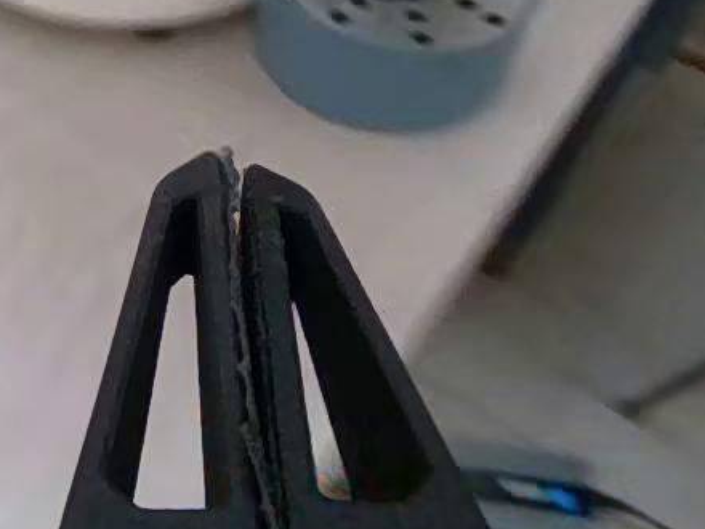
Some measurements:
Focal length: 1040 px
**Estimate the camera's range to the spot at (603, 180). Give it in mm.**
1492 mm

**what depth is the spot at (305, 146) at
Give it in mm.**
456 mm

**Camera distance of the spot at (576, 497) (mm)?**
1187 mm

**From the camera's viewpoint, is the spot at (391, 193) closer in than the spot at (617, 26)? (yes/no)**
yes

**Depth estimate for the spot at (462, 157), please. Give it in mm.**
468 mm

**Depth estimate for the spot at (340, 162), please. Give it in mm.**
455 mm

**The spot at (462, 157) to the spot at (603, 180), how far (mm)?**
1064 mm

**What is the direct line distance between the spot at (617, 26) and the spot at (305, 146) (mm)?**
176 mm

